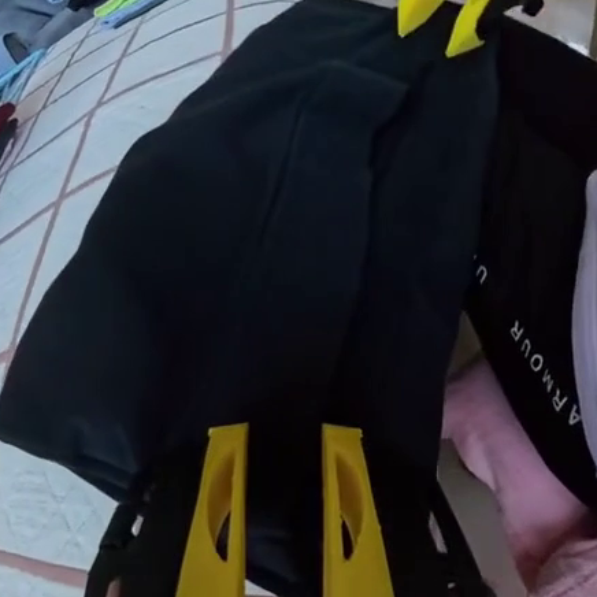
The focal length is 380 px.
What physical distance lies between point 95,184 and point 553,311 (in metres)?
0.50

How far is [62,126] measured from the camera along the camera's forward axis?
0.61m

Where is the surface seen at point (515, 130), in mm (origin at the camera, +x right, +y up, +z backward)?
(216, 186, -357)

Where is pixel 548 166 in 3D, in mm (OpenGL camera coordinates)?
(234, 144, -330)

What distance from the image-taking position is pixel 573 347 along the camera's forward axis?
24.9 centimetres

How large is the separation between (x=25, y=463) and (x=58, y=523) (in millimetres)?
80

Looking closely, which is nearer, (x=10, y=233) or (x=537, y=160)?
(x=537, y=160)

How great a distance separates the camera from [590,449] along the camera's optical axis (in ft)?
0.71

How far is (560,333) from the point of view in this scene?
0.27 m

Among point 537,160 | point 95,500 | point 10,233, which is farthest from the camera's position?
point 10,233

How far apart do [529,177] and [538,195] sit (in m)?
0.02

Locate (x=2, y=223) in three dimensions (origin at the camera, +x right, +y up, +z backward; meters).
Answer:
(-0.459, 0.159, -0.517)

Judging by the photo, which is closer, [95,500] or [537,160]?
[95,500]

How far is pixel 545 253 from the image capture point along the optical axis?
28.9 cm

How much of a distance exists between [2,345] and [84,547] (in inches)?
10.81

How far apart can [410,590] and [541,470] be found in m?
0.42

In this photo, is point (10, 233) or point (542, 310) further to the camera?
point (10, 233)

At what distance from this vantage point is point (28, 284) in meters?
0.40

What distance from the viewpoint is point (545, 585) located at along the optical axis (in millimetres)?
275

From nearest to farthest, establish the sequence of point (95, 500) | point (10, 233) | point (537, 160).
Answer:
point (95, 500) < point (537, 160) < point (10, 233)

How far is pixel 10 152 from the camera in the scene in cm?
67.8

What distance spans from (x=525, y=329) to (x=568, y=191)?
0.14 meters

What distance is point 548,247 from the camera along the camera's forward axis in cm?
29.0
